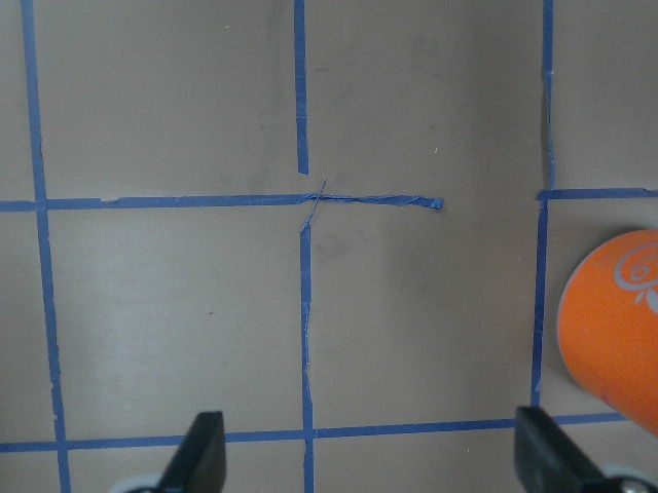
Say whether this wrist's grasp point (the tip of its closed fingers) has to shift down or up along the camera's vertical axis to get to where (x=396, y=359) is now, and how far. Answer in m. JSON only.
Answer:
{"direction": "down", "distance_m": 0.055}

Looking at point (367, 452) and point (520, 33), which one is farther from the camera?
point (367, 452)

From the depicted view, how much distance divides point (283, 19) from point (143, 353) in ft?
1.123

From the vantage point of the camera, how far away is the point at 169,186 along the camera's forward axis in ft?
1.462

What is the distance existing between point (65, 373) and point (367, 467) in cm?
31.5

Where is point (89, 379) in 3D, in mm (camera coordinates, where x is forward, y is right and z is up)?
(462, -233, -128)

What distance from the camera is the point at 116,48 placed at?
0.429m

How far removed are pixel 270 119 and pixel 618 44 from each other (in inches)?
13.47

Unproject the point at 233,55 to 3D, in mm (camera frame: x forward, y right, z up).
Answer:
(436, -88, 176)

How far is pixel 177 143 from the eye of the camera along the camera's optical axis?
442 millimetres

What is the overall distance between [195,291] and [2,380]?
0.205m

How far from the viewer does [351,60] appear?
44.3cm

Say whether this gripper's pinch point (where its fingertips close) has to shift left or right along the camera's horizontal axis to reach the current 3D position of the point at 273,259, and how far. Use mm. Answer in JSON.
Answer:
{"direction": "left", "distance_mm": 67}

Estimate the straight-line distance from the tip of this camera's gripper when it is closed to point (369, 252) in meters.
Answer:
0.311

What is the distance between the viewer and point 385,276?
0.470m

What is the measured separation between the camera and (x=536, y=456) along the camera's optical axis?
130 millimetres

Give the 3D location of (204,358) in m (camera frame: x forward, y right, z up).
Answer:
(0.468, -0.124, -0.109)

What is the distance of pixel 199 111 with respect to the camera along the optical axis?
0.440m

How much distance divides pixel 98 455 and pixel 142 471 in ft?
0.152

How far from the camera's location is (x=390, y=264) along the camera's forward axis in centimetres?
46.9

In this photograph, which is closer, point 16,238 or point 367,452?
point 16,238

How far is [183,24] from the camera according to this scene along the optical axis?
16.92 inches

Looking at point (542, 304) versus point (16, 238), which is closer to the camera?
point (16, 238)

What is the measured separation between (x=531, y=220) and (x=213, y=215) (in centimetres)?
31.0

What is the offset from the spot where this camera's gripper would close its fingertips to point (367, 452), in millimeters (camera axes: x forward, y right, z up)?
(330, 26, -153)
